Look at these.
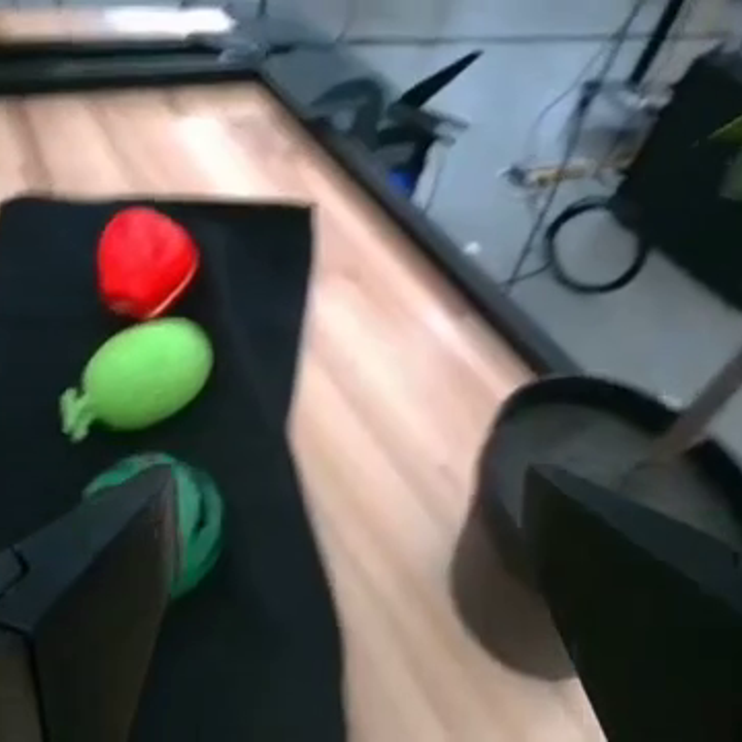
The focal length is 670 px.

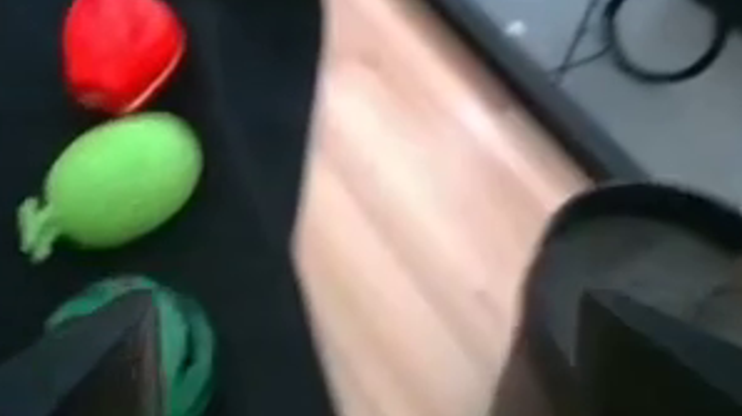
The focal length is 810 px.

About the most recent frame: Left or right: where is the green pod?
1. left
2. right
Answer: 1
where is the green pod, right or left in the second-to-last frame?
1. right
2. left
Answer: 2
